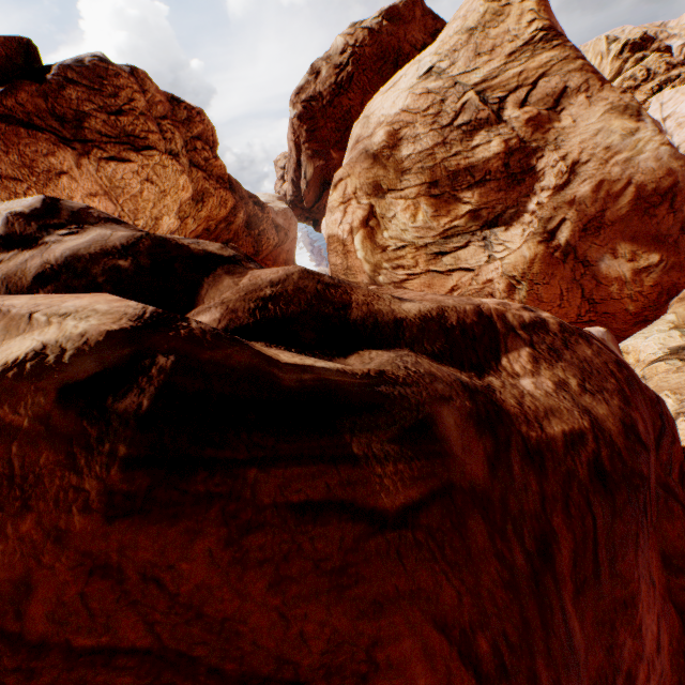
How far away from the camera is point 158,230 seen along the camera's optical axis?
2527cm

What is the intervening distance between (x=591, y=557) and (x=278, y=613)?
440 cm

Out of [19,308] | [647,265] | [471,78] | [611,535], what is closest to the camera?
[19,308]

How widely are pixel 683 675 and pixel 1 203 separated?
1421 cm

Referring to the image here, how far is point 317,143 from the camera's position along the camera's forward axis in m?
44.4

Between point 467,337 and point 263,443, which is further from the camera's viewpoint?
point 467,337

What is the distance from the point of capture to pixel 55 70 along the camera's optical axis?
21656 mm

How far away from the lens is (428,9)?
44.5 meters

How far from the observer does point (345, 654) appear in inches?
88.5

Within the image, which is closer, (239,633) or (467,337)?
(239,633)

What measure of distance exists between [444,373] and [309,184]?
46.8 meters

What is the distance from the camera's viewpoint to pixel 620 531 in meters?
4.74

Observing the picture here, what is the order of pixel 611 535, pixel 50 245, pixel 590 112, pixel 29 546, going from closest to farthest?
pixel 29 546
pixel 611 535
pixel 50 245
pixel 590 112

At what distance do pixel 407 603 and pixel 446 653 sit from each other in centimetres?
52

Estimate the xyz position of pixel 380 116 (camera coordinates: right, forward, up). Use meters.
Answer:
(2.95, 26.59, 17.58)

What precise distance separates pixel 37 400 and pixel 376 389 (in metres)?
2.84

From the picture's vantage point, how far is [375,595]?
2404mm

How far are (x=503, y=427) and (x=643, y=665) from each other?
3629 millimetres

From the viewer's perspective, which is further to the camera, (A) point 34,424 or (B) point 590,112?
(B) point 590,112

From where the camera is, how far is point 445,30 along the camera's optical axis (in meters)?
28.9

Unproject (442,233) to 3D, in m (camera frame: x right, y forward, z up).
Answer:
(7.18, 24.56, 7.79)

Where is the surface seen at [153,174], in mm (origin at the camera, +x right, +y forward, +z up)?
(-13082, 23719, 11600)

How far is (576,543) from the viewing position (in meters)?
4.28
